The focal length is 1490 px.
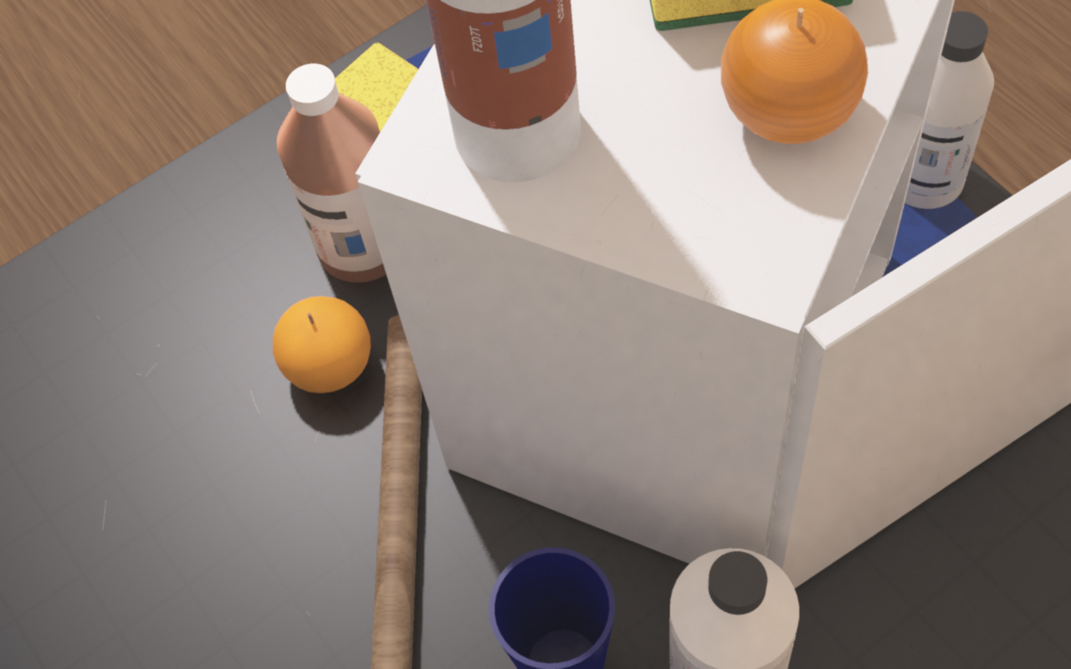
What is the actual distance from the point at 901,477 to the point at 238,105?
1.303m

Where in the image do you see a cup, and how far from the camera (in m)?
(553, 610), 0.889 m

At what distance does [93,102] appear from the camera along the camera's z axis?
1.973 m

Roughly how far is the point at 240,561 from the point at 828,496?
38.3 centimetres

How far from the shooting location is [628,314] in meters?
0.687

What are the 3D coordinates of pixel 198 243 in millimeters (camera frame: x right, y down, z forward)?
(-244, -66, 1078)

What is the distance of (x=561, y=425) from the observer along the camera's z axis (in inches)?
32.71

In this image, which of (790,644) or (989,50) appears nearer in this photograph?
(790,644)

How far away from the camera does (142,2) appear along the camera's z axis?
205.4cm

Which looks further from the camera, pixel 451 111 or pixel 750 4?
pixel 750 4

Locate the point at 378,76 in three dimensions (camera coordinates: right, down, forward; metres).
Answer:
(-0.115, -0.190, 1.095)

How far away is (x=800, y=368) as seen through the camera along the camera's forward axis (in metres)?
0.668

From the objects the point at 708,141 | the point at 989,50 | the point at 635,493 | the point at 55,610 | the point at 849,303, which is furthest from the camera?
the point at 989,50

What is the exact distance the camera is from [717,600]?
0.763 meters

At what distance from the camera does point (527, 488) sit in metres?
0.940

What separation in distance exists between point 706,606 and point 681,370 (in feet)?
0.476

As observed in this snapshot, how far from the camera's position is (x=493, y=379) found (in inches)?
32.18

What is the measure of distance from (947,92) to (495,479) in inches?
14.83
